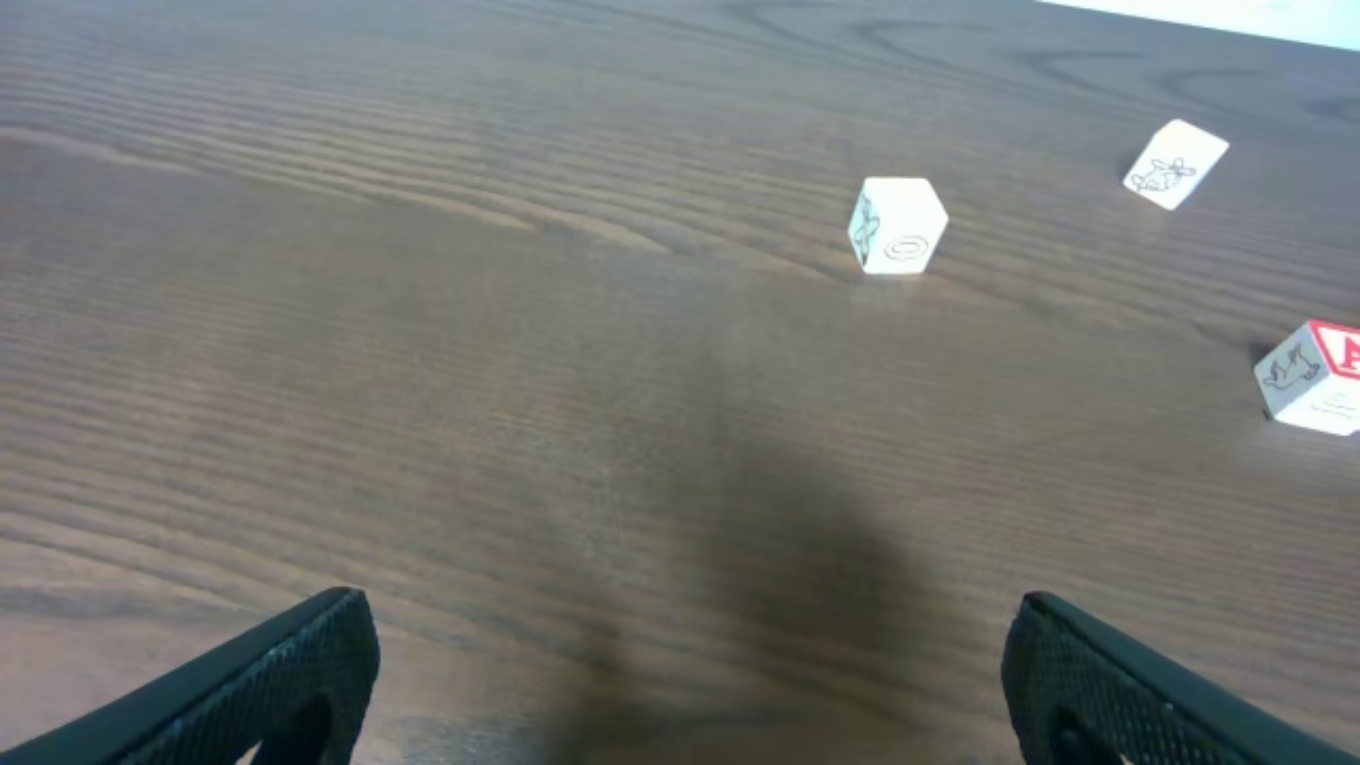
(1) how wide the block at 899,219 is?
a. 4 cm
b. 7 cm
c. 13 cm
d. 24 cm
Solution: a.
